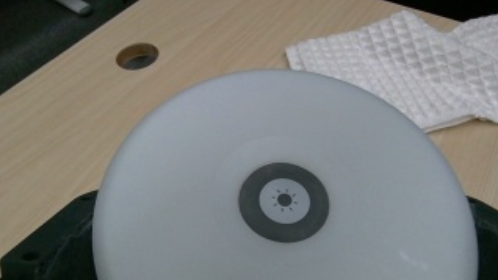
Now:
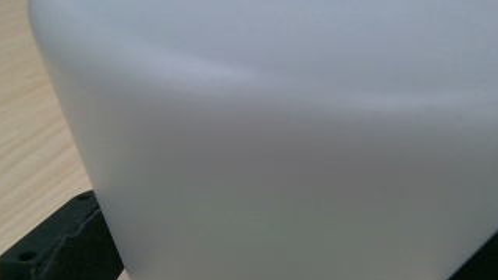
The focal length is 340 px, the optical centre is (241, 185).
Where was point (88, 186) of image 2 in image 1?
[201, 245]
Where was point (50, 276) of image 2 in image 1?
on the gripper
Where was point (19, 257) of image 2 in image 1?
on the gripper
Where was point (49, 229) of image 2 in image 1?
on the gripper
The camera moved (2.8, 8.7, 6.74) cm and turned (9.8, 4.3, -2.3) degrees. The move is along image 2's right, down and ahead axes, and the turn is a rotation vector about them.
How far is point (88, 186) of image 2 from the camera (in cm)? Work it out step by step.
Same point in image 1: (201, 245)
Lens distortion: small
With the camera's turn undone = (201, 245) rotated by (-9.8, -4.3, 2.3) degrees = (169, 306)
Shift in y = 306 - 186 = 120 px
Pixels from centre = 306 - 185 = 121 px
Depth = (focal length * move down - pixels from centre * move ahead) / shift = (340 * 8.7 - 121 * 6.74) / 120 = (2958 - 815.54) / 120 = 2142.46 / 120 = 17.9 cm
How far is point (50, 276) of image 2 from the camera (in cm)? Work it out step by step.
Same point in image 1: it moves with the camera, so can't triangulate
Estimated depth ~ 6.4 cm
